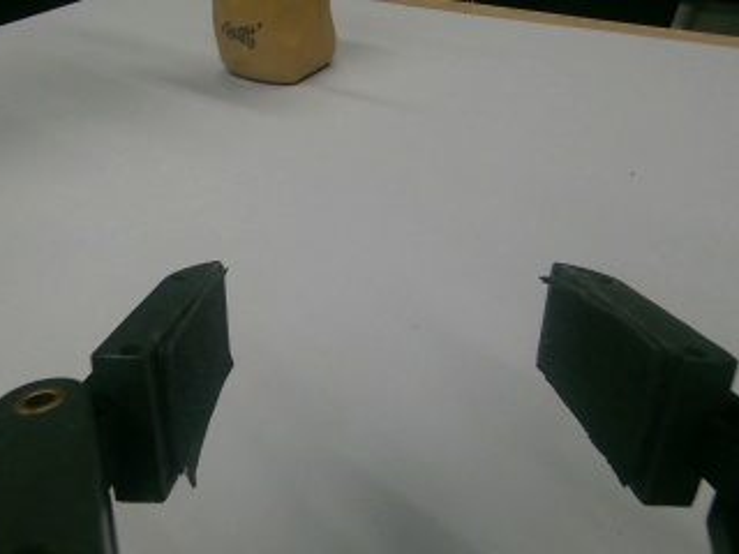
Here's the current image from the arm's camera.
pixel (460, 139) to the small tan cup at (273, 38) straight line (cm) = 14.0
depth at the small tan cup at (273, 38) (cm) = 31.3
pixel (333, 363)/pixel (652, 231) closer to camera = pixel (333, 363)
